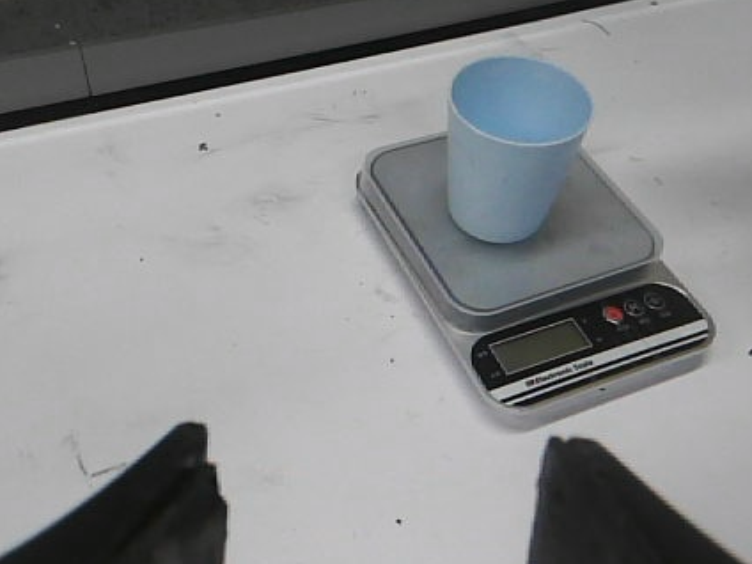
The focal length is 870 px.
Find the distance between the cup seen at (520,116) and the camera.
19 in or so.
Tell me if the cup seen at (520,116) is wider than 5 in. True or false?
false
What's the range from the camera to the scale?
The camera is 19 in from the scale.
how long is the thing, the cup seen at (520,116)
4 in, roughly.
